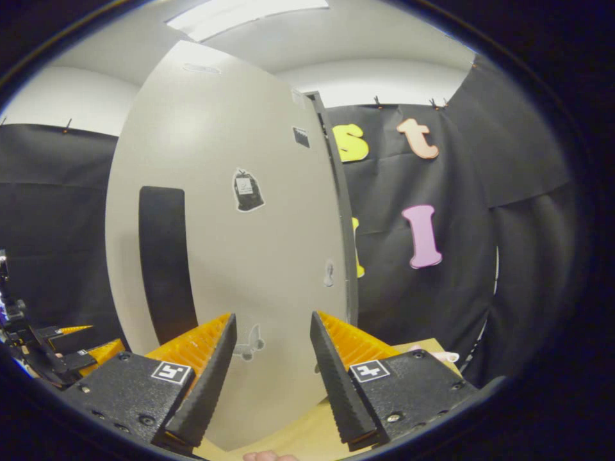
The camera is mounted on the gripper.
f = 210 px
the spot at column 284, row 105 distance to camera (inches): 11.8
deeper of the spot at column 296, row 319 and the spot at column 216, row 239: spot at column 296, row 319
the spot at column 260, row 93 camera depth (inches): 10.0
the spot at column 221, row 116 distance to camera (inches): 7.5
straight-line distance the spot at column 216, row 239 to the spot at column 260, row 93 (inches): 10.8
